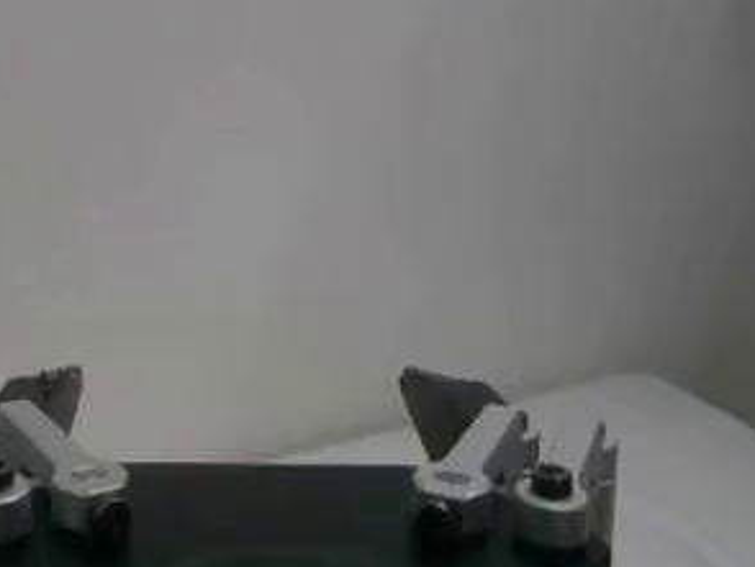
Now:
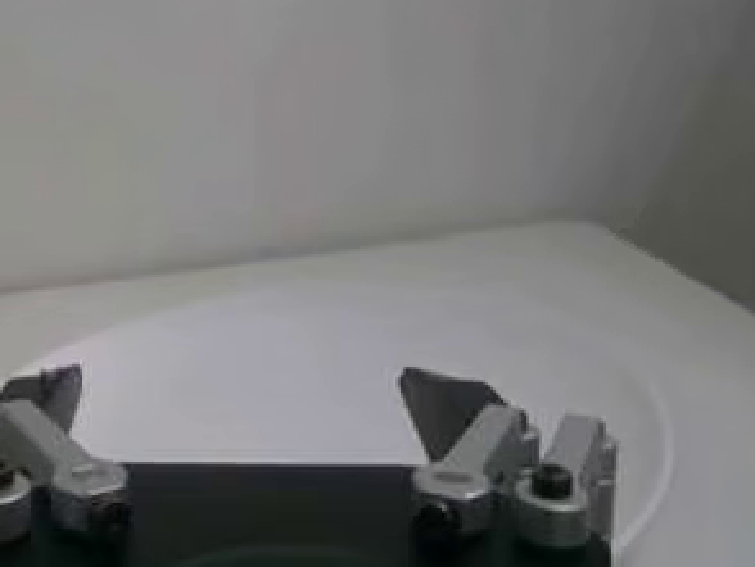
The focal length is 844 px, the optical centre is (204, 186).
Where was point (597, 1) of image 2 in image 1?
[614, 156]
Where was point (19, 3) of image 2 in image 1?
[62, 219]
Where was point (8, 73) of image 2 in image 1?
[57, 285]
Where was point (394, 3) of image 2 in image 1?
[418, 181]
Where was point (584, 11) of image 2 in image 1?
[603, 167]
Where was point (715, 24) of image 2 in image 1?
[733, 165]
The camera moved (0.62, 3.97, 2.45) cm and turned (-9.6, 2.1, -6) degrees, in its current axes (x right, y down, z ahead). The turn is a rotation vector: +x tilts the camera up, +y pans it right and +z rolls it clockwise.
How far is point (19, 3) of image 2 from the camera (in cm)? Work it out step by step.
Same point in image 1: (62, 219)
Lens distortion: small
With the camera's turn undone = (62, 219) rotated by (9.6, -2.1, 6) degrees = (33, 60)
Parallax in y = 60 − 3 = 57 px
Pixels from centre = 60 − 186 = -126 px
Depth = (focal length × move down − pixels from centre × move ahead) / parallax = (844 × 3.97 − (-126) × 2.45) / 57 = (3350.68 − (-308.7)) / 57 = 3659.38 / 57 = 64.2 cm
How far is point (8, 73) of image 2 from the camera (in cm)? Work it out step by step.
Same point in image 1: (57, 285)
Lens distortion: small
With the camera's turn undone = (57, 285) rotated by (9.6, -2.1, 6) degrees = (23, 126)
Parallax in y = 126 − 73 = 53 px
Pixels from centre = 126 − 186 = -60 px
Depth = (focal length × move down − pixels from centre × move ahead) / parallax = (844 × 3.97 − (-60) × 2.45) / 53 = (3350.68 − (-147)) / 53 = 3497.68 / 53 = 66.0 cm
